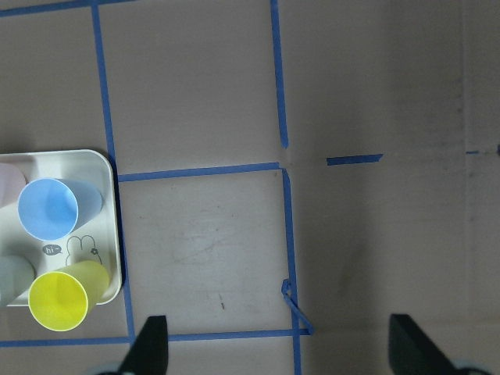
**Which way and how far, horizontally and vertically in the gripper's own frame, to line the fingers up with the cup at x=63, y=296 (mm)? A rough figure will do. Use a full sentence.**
It's 266 millimetres left and 121 millimetres down in the gripper's frame.

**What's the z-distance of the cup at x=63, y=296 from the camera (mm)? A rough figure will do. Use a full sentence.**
Measured from the camera, the cup at x=63, y=296 is 486 millimetres away.

